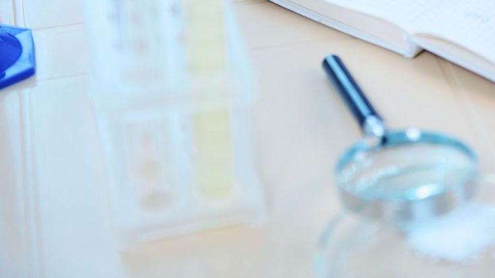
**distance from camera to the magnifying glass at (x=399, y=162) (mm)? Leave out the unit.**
578

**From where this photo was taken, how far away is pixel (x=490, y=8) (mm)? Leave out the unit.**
669

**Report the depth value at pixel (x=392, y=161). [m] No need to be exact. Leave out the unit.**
0.58

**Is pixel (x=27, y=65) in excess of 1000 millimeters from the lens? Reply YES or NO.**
NO

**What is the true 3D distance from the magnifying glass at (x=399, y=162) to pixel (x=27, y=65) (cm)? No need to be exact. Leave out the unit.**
20

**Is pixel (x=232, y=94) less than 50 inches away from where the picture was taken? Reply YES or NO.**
YES

